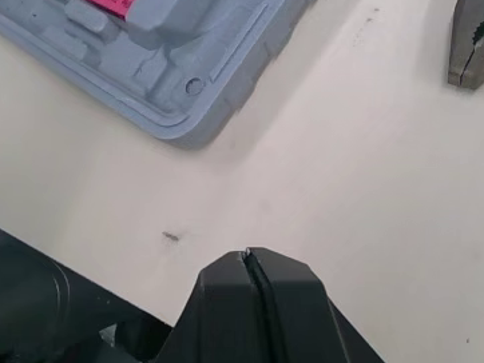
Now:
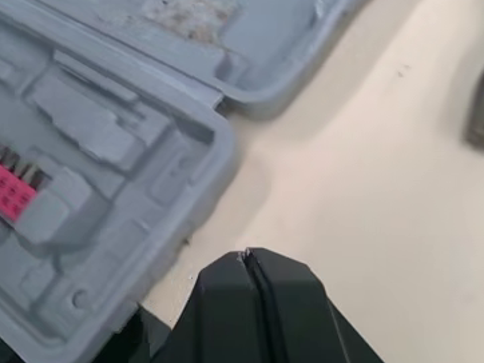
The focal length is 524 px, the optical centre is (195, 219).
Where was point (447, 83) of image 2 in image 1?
[421, 21]
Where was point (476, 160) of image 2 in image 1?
[462, 102]
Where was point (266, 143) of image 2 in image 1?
[240, 122]
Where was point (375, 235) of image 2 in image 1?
[364, 202]
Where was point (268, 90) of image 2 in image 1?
[228, 68]
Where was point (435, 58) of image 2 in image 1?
out of view
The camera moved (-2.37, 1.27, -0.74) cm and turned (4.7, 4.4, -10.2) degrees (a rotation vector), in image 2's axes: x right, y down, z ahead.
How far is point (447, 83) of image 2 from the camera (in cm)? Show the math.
Match in image 1: (421, 21)
Lens distortion: small
With the camera's turn undone = (421, 21) rotated by (-4.7, -4.4, 10.2) degrees = (396, 111)
Parallax in x = 396 − 447 = -51 px
Pixels from centre = 396 − 195 = 201 px
Depth = (focal length × move right − pixels from centre × move ahead) ÷ parallax = (524 × (-2.37) − 201 × (-0.74)) ÷ (-51) = (-1241.88 − (-148.74)) ÷ (-51) = -1093.14 ÷ (-51) = 21.4 cm
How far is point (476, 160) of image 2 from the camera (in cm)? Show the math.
Match in image 1: (462, 102)
Lens distortion: small
With the camera's turn undone = (462, 102) rotated by (-4.7, -4.4, 10.2) degrees = (423, 193)
Parallax in x = 423 − 476 = -53 px
Pixels from centre = 423 − 195 = 228 px
Depth = (focal length × move right − pixels from centre × move ahead) ÷ parallax = (524 × (-2.37) − 228 × (-0.74)) ÷ (-53) = (-1241.88 − (-168.72)) ÷ (-53) = -1073.16 ÷ (-53) = 20.2 cm
